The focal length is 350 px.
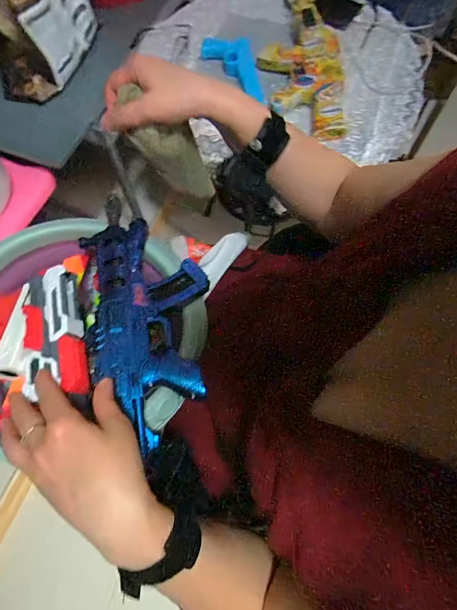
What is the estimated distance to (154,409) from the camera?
405 millimetres

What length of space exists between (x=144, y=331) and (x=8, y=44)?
1.968 feet

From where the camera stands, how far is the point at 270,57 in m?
0.68

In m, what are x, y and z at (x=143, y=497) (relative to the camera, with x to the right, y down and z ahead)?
(-0.065, 0.147, 0.265)

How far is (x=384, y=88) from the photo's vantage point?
0.66m

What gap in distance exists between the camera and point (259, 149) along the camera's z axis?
39.2cm

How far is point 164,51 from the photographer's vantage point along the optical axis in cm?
78.7

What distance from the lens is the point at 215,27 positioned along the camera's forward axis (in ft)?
2.57

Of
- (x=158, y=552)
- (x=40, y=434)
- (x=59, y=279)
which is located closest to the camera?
(x=158, y=552)

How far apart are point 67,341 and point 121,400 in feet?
0.27

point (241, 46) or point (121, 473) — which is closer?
point (121, 473)

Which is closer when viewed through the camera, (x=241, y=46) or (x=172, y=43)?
(x=241, y=46)

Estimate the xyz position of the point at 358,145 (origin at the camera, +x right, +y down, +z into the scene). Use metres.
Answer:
(0.227, -0.277, 0.604)

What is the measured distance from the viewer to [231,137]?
0.39 metres

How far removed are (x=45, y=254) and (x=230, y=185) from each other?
0.864 ft

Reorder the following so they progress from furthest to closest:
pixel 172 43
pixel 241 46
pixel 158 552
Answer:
1. pixel 172 43
2. pixel 241 46
3. pixel 158 552

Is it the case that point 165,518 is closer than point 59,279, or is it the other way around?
point 165,518

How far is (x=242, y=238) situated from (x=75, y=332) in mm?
290

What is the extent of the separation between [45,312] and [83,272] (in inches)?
5.13

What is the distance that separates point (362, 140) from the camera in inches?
23.91

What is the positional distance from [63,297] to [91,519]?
213 millimetres

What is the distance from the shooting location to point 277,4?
30.89 inches

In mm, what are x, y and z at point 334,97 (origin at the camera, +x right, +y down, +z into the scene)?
(188, -368, 618)
